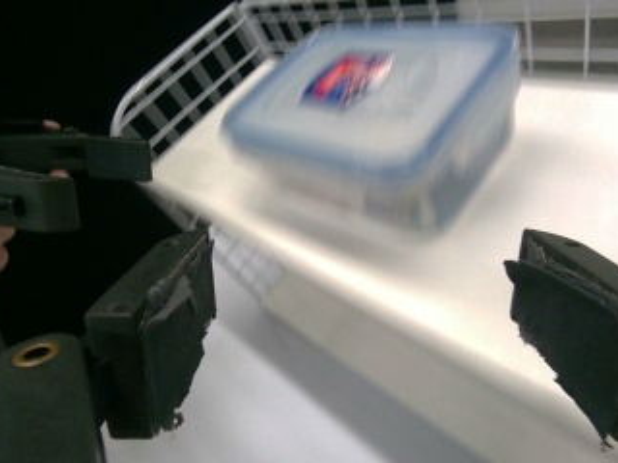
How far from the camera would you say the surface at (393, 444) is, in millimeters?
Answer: 323 mm
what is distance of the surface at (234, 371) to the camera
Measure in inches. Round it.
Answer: 17 in
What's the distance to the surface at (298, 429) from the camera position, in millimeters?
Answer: 364 mm
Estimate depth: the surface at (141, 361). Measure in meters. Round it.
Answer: 0.07 m
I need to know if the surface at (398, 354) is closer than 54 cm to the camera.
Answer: yes
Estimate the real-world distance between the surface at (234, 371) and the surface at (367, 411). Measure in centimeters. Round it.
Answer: 15 cm
